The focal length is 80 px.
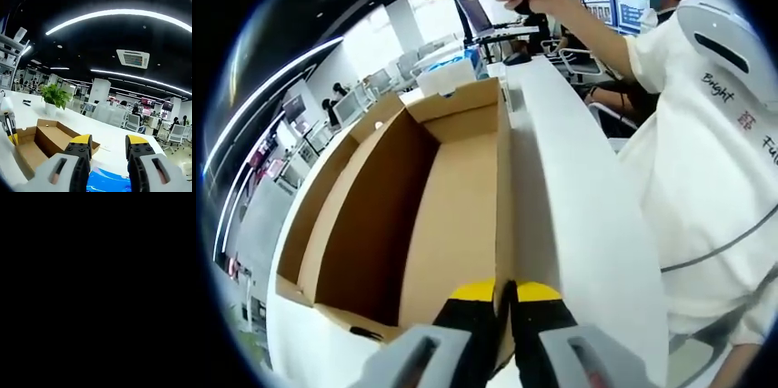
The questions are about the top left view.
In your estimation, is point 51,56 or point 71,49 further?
point 51,56

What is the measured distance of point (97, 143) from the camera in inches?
14.14

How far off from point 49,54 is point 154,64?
15.751 ft

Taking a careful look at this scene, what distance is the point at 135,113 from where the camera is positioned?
226.2cm

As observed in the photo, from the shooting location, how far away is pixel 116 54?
2.562 m

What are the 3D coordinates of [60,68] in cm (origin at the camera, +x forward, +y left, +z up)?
(509.7, 243.6, 179.2)

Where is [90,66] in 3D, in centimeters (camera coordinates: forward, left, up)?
(415.9, 30.1, 153.1)

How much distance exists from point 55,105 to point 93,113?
0.653 metres

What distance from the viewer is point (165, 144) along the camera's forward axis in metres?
1.883

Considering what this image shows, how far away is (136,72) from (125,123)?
226.0 centimetres

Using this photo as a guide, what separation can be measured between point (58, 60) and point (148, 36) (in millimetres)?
4569

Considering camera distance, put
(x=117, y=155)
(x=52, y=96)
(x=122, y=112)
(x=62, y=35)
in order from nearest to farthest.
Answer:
(x=117, y=155)
(x=52, y=96)
(x=122, y=112)
(x=62, y=35)

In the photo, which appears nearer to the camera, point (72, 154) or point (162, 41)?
point (72, 154)

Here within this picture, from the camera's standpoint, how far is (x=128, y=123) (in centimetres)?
237.8

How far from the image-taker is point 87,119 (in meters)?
1.111

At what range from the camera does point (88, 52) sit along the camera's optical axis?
298.3 cm

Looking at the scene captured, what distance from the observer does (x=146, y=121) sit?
4.808 metres

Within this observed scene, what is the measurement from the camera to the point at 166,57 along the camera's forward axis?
63.03 inches

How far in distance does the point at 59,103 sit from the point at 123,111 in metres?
0.860

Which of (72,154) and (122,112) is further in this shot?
(122,112)

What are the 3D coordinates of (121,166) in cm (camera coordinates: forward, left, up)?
(29.6, -11.6, -35.4)

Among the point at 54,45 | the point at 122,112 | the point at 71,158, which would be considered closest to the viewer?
the point at 71,158

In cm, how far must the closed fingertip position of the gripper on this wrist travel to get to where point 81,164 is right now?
8.3

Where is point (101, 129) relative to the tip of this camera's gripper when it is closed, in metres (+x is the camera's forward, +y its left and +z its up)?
(0.697, -0.020, -0.291)

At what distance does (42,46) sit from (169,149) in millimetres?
6475

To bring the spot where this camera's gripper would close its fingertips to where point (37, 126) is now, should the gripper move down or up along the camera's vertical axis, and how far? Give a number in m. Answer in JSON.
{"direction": "down", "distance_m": 0.090}

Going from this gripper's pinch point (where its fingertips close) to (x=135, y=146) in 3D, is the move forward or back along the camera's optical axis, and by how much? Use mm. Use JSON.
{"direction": "back", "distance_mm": 55}
